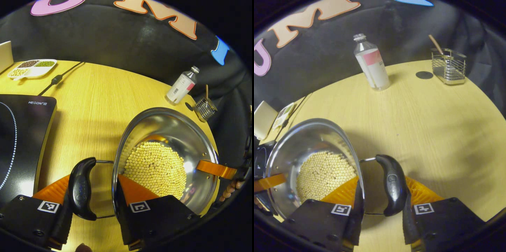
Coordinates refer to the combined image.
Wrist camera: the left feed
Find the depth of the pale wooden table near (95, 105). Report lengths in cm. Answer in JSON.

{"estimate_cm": 24.3}

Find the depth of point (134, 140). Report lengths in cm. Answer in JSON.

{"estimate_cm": 19.0}

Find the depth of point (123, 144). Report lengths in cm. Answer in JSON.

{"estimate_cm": 12.1}

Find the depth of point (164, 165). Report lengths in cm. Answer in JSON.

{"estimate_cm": 21.2}

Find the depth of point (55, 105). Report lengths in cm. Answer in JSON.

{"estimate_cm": 14.7}

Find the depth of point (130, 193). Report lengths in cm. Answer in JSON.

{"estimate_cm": 8.9}

